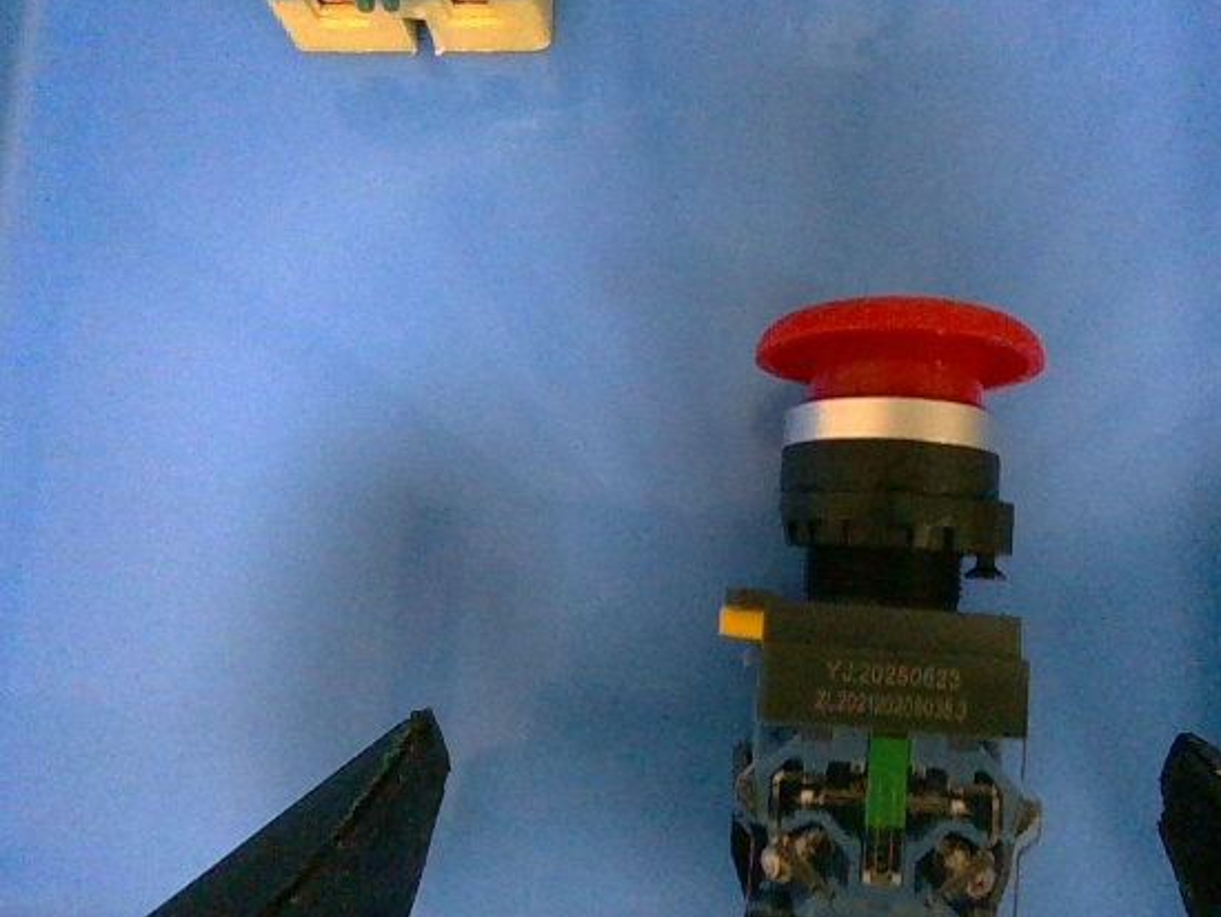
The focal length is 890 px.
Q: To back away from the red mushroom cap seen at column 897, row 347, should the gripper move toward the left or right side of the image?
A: left
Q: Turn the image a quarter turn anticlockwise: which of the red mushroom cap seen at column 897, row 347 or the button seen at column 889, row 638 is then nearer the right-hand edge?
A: the button
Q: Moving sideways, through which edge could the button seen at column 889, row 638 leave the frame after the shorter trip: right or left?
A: right
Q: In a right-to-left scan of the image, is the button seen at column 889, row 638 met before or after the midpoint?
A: before
